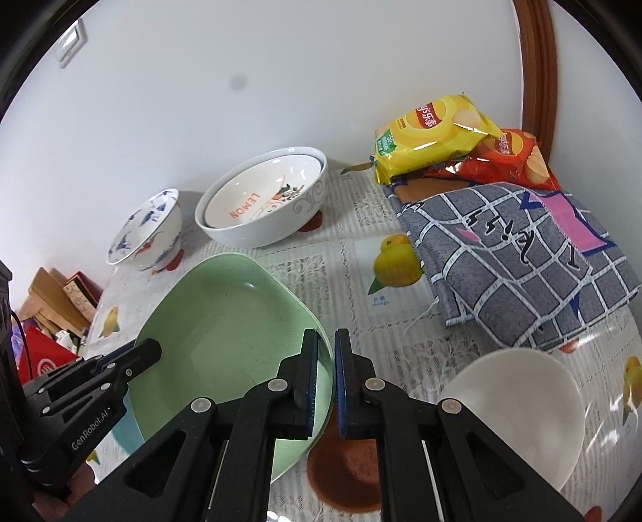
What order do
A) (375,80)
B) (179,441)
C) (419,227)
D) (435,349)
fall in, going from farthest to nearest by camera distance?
(375,80)
(419,227)
(435,349)
(179,441)

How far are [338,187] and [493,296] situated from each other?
285mm

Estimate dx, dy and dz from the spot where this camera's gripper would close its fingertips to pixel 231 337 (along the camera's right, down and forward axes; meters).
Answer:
(-0.065, 0.006, 0.025)

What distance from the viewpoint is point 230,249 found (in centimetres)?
34.1

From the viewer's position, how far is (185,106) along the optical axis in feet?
0.952

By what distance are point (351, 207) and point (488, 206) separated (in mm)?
180

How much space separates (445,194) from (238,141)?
0.332m

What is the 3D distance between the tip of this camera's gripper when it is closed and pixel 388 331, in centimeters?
9.8

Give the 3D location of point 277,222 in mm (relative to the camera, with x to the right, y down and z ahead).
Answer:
(-53, -55, 261)

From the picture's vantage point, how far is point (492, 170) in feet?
0.825

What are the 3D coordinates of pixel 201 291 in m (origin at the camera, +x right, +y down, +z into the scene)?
(-0.089, 0.013, 0.162)

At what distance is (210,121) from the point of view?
32.0 cm

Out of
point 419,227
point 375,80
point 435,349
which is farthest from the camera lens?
point 375,80

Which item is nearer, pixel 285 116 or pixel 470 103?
pixel 470 103

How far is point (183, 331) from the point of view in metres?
0.160

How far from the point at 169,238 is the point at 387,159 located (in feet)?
1.119

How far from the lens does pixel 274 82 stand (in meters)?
0.290

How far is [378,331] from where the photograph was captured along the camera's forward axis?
0.213 m

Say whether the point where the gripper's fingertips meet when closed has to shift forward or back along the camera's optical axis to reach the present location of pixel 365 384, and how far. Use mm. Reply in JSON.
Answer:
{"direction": "back", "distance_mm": 52}

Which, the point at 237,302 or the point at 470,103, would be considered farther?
the point at 470,103

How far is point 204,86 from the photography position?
10.74 inches

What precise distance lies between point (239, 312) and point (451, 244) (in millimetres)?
170

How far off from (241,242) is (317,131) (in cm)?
22.8

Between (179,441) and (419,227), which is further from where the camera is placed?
(419,227)

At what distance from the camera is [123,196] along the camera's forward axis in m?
0.381

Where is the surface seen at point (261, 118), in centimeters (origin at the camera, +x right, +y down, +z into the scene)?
(-10.5, -24.9, 33.2)

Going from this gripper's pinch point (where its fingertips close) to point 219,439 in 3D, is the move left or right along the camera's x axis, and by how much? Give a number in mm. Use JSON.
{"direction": "left", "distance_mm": 34}
